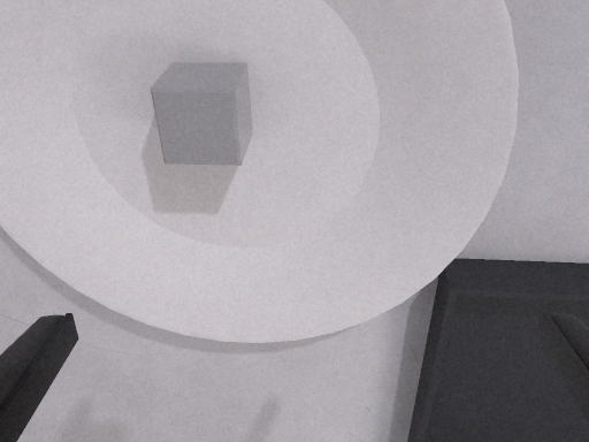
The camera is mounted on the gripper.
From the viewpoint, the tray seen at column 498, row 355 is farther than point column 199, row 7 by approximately 3.9 in.
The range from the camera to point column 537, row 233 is 9.8 in.
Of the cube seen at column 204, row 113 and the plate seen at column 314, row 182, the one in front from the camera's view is the cube.
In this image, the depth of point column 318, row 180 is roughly 9.3 in.
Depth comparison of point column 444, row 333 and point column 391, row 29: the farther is point column 444, row 333.
